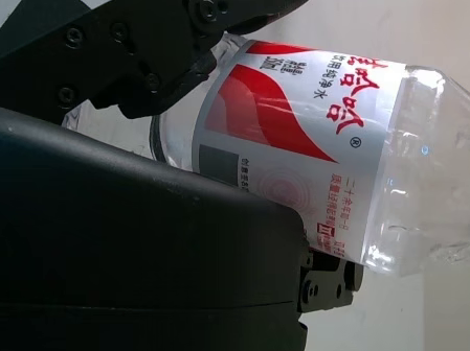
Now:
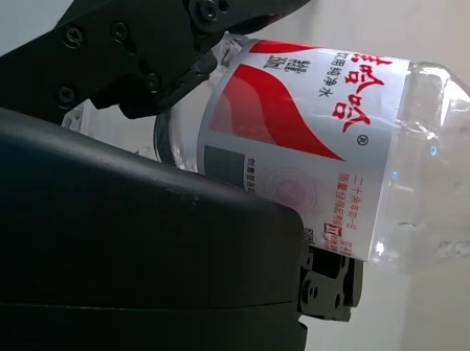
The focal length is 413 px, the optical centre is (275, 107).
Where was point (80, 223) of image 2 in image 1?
on the gripper
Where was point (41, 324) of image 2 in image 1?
on the gripper
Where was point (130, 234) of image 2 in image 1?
on the gripper
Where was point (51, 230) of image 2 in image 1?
on the gripper
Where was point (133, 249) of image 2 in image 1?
on the gripper
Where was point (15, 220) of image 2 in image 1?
on the gripper
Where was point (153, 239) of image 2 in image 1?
on the gripper
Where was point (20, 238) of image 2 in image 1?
on the gripper
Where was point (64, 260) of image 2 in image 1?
on the gripper
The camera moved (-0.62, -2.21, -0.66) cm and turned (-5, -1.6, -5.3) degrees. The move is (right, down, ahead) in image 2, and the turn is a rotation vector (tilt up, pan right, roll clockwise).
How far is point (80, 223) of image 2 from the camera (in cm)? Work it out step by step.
Same point in image 1: it moves with the camera, so can't triangulate
Depth ≈ 5.3 cm
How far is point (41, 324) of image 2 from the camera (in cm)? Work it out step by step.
Same point in image 1: it moves with the camera, so can't triangulate
Depth ≈ 4.9 cm
